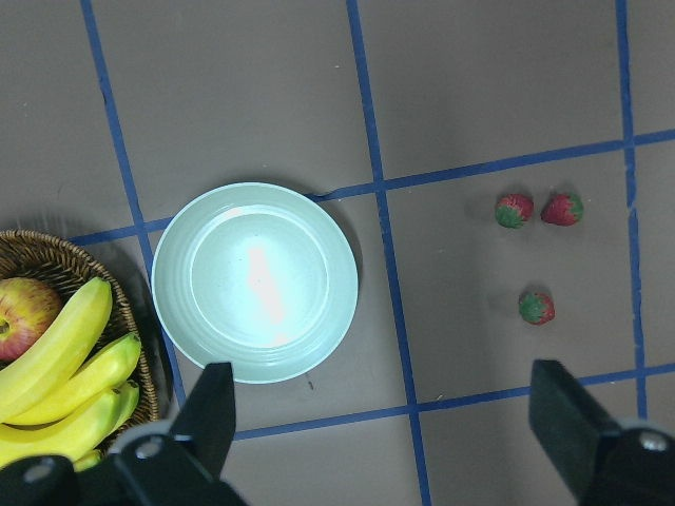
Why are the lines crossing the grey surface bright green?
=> The lines are actually blue, not green.
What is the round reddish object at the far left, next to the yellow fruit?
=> It looks like an apple.
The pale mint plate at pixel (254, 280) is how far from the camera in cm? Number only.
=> 48.5
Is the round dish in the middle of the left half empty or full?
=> Empty
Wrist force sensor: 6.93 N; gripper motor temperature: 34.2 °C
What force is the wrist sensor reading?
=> 6.93 N
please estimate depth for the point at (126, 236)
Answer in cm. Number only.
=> 48.4
